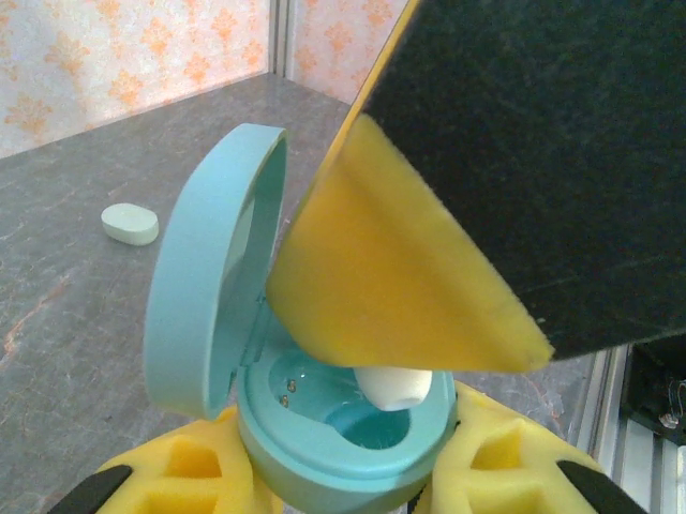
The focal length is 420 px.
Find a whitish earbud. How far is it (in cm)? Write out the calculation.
Location: (389, 388)
Edge pixels: (360, 389), (429, 389)
Size in the image = 429 - 360 = 69 px
True size ≈ 1.1 cm
Depth = focal length × true size / size in the image = 420 × 1.1 / 69 = 6.7 cm
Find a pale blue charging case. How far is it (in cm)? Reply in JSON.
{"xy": [332, 454], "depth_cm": 6.0}
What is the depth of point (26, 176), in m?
0.51
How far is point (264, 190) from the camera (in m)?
0.09
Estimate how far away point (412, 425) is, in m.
0.07
